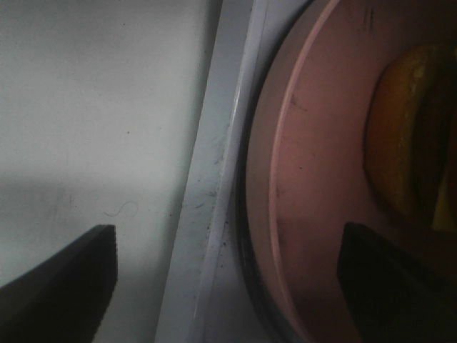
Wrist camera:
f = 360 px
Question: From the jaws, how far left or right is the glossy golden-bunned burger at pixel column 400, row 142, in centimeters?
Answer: right: 9.6 centimeters

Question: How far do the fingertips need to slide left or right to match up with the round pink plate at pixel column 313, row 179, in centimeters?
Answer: right: 4.7 centimeters

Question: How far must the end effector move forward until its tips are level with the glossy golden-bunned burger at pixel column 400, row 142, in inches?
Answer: 3.3 inches

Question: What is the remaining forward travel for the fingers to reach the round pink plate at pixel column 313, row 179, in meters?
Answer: 0.073 meters

